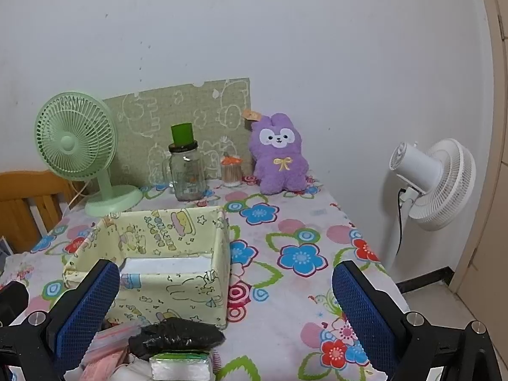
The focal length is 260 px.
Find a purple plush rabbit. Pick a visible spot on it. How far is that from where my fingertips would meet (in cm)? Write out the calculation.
Where the fingertips would meet: pixel (227, 260), depth: about 12.9 cm
Purple plush rabbit: pixel (275, 139), depth: about 63.7 cm
Forward = object depth - fingertip depth = 63.7 - 12.9 = 50.8 cm
Right of the fingertips: about 12.3 cm
Down from the fingertips: about -15.7 cm
Straight-line distance = sqrt(forward^2 + right^2 + down^2) = sqrt(50.8^2 + 12.3^2 + (-15.7)^2) = 54.6 cm
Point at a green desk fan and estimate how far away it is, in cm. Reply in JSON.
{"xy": [74, 130], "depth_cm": 48.9}
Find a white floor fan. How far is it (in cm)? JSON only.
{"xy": [439, 178], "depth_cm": 55.9}
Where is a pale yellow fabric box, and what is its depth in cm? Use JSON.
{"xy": [185, 231], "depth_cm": 39.9}
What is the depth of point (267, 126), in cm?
66.4
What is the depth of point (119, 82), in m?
0.665
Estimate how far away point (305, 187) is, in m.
0.630
